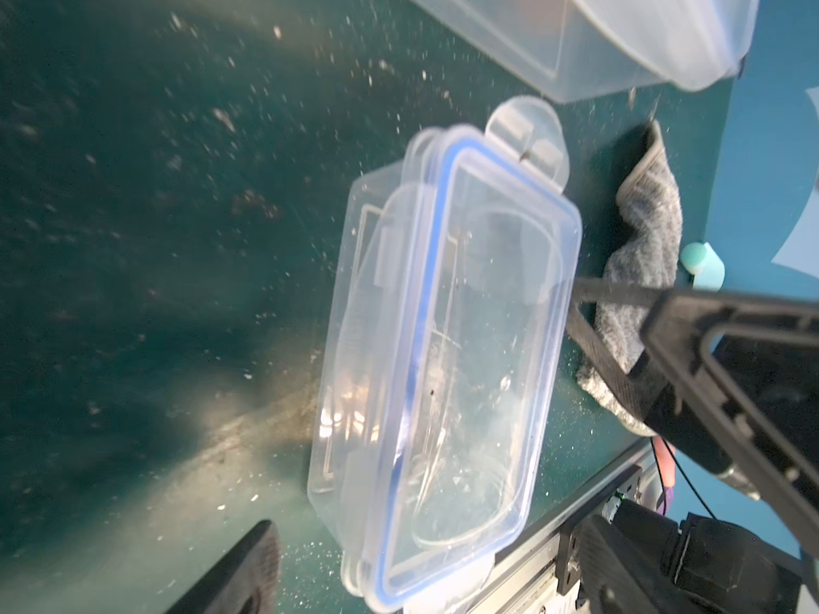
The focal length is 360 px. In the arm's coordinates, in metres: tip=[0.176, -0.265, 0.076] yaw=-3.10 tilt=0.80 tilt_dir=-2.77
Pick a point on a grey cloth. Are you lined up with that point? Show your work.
Grey cloth: pixel (643, 263)
Spot straight below the gripper: (316, 433)
Gap right in the image ~ 0.254 m
Gap up in the image ~ 0.048 m
Image right, in the arm's axes = (cos(yaw), sin(yaw)) = (cos(-3.10), sin(-3.10)) = (-0.999, -0.042)
Image up, in the arm's axes = (-sin(yaw), cos(yaw)) = (0.042, -0.999)
Move = gap right * image right + gap up * image up = 0.254 * (-0.999, -0.042) + 0.048 * (0.042, -0.999) = (-0.252, -0.059) m
New position = tip + move = (0.176, -0.265) + (-0.252, -0.059) = (-0.076, -0.324) m
Length of the move = sqrt((-0.252)**2 + (-0.059)**2) = 0.259 m
Lined up (within 0.02 m)? 0.259 >= 0.02, so no
